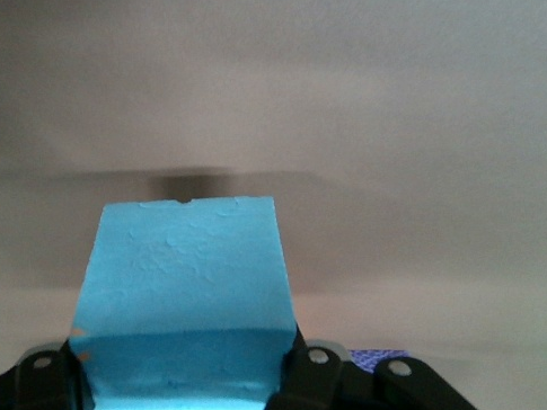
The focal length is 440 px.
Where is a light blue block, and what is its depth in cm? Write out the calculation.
Position in the image: (186, 320)
Edge pixels: (76, 312), (291, 304)
Span in pixels = √((291 − 76)² + (312 − 304)²) = 215 px
Actual span ≈ 6.0 cm
Distance = focal length × actual span ÷ span in pixels = 440 × 6.0 ÷ 215 = 12.3 cm
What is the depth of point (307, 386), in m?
0.099
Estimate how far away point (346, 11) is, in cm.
16.1
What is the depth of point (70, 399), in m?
0.095
